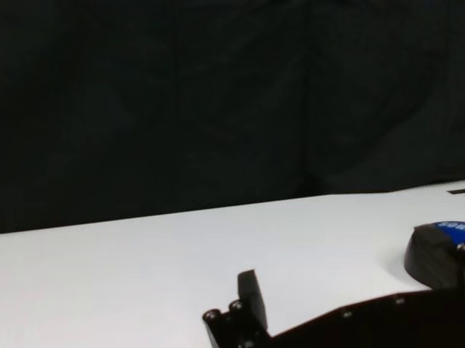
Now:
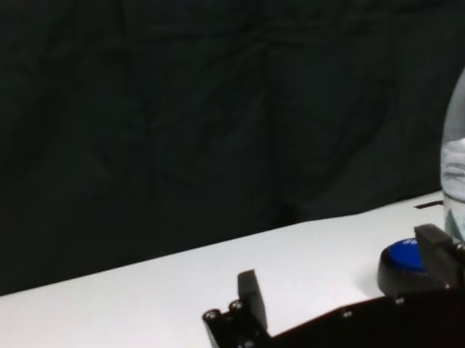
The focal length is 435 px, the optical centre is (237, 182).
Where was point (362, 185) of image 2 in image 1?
[395, 162]
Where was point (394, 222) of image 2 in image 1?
[425, 205]
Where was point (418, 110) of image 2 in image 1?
out of view
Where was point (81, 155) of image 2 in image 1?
[104, 97]
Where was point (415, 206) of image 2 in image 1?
[449, 191]
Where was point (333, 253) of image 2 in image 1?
[357, 229]
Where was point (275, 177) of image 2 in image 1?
[303, 145]
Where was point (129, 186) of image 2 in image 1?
[151, 136]
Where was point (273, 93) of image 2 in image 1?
[313, 52]
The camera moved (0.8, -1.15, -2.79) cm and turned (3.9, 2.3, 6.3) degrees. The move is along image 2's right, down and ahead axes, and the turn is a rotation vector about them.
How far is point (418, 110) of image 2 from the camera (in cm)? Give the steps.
Same point in image 1: out of view, so can't triangulate
Estimated depth ~ 61.9 cm
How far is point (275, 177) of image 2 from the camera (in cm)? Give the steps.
Same point in image 1: (303, 145)
Lens distortion: small
Without the rotation = (303, 145) rotated by (-3.9, -2.3, -6.3) degrees = (282, 169)
Parallax in y = 169 - 177 = -8 px, too small to triangulate
Estimated depth ~ 61.4 cm
